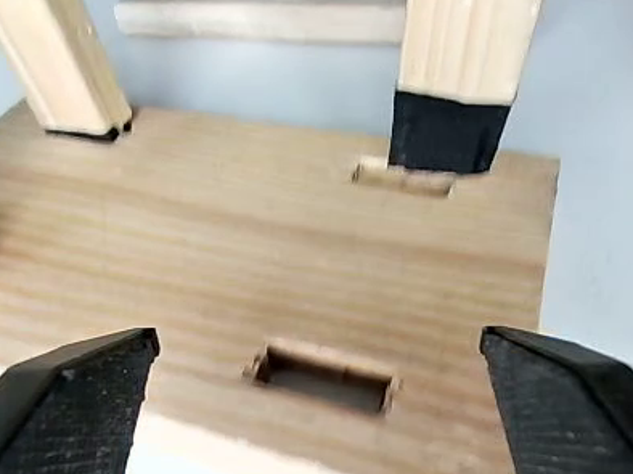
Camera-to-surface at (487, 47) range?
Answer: 15.4 centimeters
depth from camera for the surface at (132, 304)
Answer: 14.9 centimeters
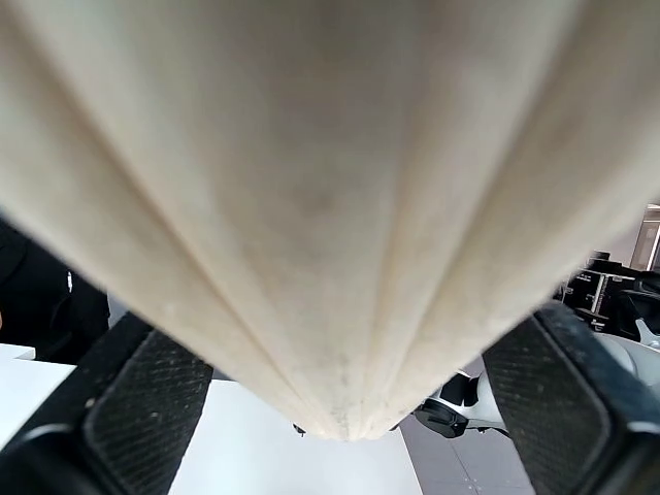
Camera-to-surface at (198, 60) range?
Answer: 6.5 centimeters
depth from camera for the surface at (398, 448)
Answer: 53.5 centimeters
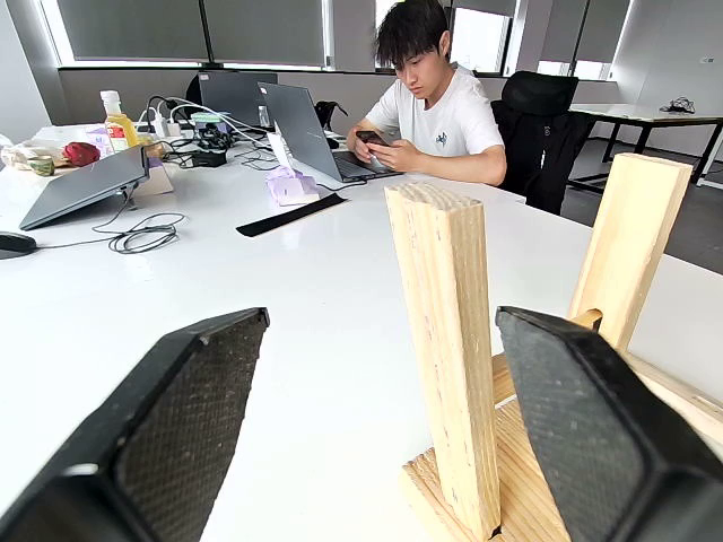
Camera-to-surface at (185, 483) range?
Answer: 6.1 centimeters
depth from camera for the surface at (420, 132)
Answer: 109.5 centimeters
